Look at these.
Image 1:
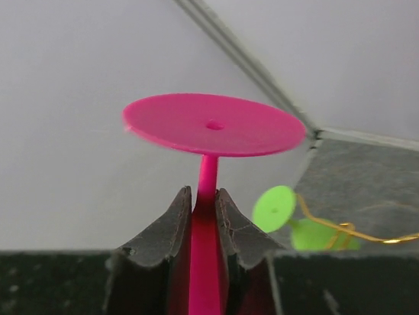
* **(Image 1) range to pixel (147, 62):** 63.6 centimeters
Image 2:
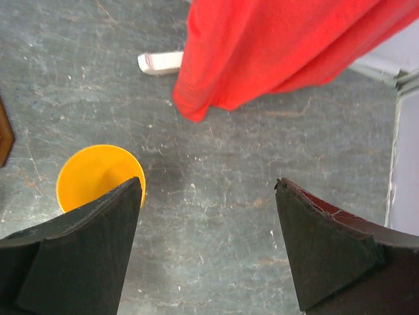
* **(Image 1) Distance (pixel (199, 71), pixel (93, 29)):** 23.7 centimeters
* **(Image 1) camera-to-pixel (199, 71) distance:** 69.3 centimeters
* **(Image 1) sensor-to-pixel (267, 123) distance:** 12.6 centimeters
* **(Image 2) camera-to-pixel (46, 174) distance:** 40.3 centimeters
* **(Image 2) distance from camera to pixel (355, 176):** 52.5 centimeters
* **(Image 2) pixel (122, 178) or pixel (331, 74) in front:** pixel (122, 178)
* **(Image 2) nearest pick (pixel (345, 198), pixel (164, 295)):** pixel (164, 295)
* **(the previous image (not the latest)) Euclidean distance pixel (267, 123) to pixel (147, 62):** 56.5 centimeters
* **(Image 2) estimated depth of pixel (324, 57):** 36.1 centimeters
